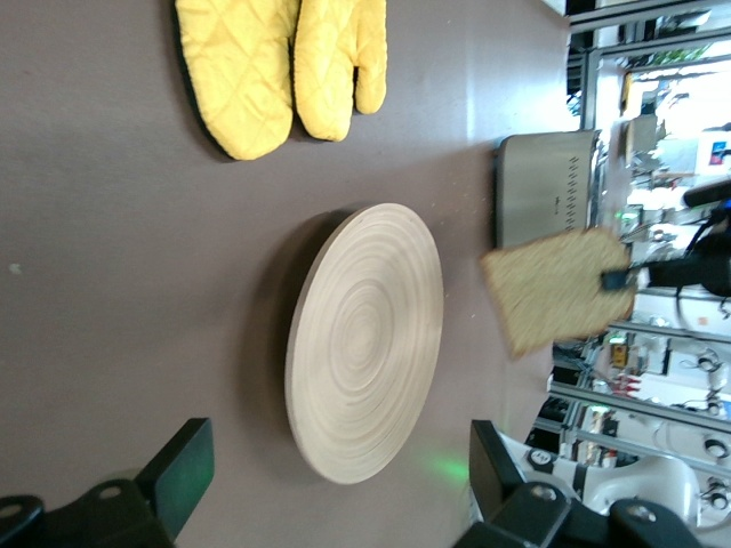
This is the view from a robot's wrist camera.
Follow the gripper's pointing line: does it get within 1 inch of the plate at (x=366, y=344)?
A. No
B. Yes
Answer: A.
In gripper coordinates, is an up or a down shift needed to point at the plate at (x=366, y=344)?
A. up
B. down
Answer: B.
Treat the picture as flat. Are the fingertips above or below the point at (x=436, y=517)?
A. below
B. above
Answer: B.
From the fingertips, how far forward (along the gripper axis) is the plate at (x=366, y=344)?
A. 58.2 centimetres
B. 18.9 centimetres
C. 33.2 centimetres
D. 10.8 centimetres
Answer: C.
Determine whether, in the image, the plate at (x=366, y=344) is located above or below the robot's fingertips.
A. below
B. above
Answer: B.
